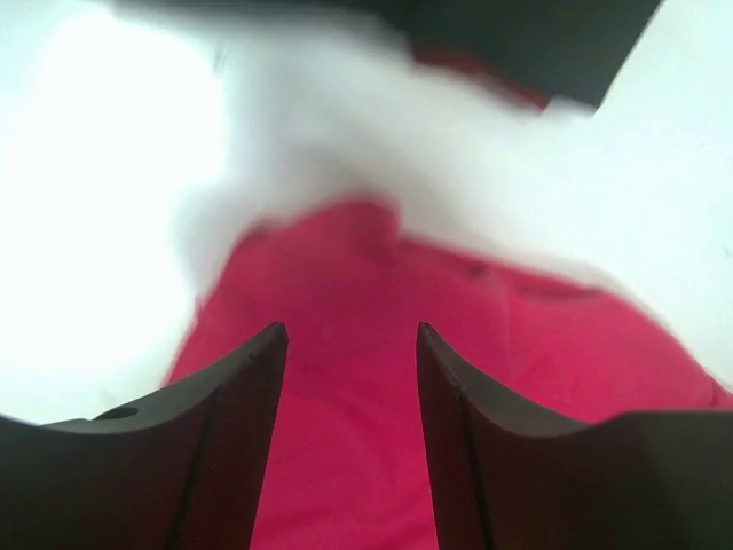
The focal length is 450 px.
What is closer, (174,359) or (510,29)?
(510,29)

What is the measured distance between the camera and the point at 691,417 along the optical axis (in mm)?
34

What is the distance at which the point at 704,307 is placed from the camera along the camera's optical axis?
0.972 feet

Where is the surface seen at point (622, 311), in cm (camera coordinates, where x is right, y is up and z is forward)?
(15.9, -2.0, 27.7)

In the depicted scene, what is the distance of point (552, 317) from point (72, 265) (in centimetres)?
25.1

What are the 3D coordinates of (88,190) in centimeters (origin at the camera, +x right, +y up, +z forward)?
(-11.9, 3.8, 19.0)

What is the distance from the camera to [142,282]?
20.7cm

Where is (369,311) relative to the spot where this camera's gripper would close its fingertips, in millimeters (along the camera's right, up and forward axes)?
(8, 0, 83)

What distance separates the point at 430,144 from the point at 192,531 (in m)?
0.190

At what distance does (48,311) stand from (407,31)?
0.194m

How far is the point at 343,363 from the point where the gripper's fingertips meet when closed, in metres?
0.095

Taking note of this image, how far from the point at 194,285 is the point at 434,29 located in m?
0.151

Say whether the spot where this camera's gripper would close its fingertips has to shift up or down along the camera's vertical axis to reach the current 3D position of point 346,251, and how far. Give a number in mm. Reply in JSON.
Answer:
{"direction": "up", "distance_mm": 30}

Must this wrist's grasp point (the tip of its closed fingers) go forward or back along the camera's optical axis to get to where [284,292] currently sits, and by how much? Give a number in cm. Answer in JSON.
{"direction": "forward", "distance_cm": 7.0}

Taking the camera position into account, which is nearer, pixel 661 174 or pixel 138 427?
pixel 138 427

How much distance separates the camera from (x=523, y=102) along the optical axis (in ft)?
0.732

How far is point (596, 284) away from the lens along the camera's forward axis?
0.269 m

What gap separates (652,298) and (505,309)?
0.350 ft

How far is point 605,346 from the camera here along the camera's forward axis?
27.9cm

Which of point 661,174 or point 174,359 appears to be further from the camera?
point 661,174

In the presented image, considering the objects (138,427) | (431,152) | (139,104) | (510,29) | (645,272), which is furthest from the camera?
(645,272)

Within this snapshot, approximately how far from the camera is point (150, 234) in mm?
202

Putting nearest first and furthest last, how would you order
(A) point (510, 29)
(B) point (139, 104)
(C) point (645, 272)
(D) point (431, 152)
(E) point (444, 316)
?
1. (A) point (510, 29)
2. (B) point (139, 104)
3. (D) point (431, 152)
4. (E) point (444, 316)
5. (C) point (645, 272)

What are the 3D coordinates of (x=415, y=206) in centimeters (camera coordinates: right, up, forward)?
(2.5, 3.6, 22.7)

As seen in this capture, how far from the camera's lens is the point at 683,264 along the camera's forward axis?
0.920 feet

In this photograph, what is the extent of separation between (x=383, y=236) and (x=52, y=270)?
151mm

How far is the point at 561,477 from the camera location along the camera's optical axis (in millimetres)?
45
